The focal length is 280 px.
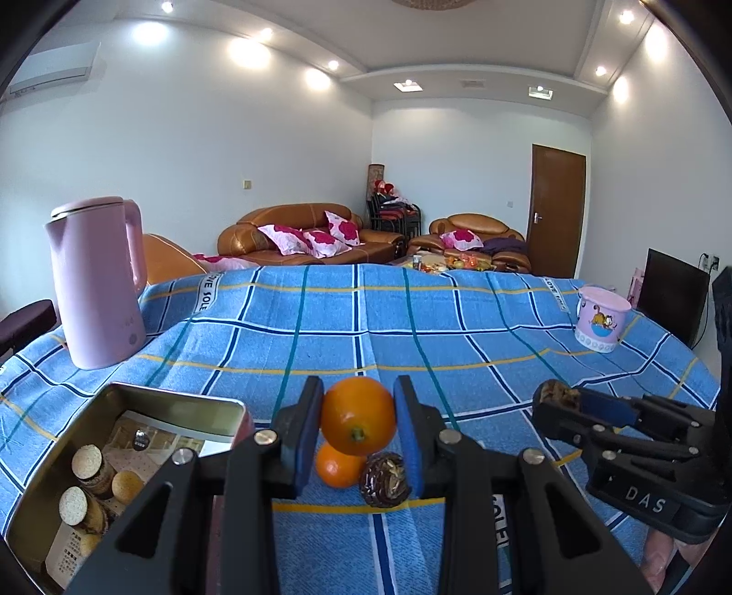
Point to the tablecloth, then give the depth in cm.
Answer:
(411, 330), 37.1 cm

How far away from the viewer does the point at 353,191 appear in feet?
12.899

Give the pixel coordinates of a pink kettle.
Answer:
[95,284]

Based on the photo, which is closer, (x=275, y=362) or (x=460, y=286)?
(x=275, y=362)

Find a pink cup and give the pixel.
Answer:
(600, 317)

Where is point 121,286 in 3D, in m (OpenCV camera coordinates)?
(-0.310, -0.035, 0.270)

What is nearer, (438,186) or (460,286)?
(460,286)

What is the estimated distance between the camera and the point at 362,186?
410.6 cm

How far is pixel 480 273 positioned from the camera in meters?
0.452

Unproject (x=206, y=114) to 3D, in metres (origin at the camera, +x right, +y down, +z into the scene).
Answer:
(-1.334, -1.747, 1.727)

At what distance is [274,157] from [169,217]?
4.380 ft

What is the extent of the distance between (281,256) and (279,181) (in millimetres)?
1201

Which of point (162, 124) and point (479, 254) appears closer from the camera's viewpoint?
point (162, 124)

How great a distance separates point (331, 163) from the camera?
3358mm

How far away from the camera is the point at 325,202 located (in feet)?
11.279

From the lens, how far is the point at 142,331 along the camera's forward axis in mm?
317

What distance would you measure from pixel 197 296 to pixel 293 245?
1882mm

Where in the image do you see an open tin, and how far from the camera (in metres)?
[137, 439], 0.165 metres

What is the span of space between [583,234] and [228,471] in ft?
15.333

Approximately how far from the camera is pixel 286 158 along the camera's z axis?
106.25 inches

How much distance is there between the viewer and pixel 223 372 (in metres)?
0.273
